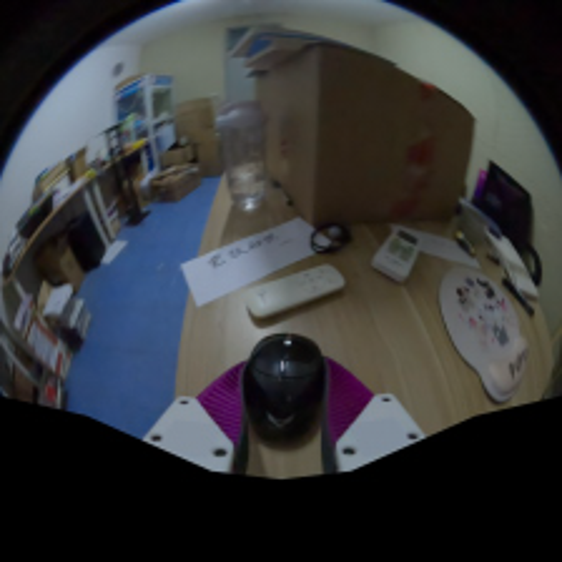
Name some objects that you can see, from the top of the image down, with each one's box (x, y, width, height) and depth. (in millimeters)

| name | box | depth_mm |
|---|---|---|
| brown cardboard box | [256, 43, 218, 183] | 249 |
| brown cardboard box | [176, 98, 40, 42] | 2076 |
| clear plastic bottle | [216, 100, 50, 111] | 287 |
| brown cardboard box | [196, 130, 27, 46] | 2417 |
| brown cardboard box | [161, 146, 32, 22] | 2246 |
| brown cardboard box | [151, 166, 50, 37] | 1981 |
| white paper sheet | [181, 218, 133, 88] | 288 |
| white paper sheet | [391, 223, 88, 45] | 345 |
| white air conditioner remote | [371, 228, 48, 53] | 292 |
| white remote control | [246, 266, 98, 53] | 244 |

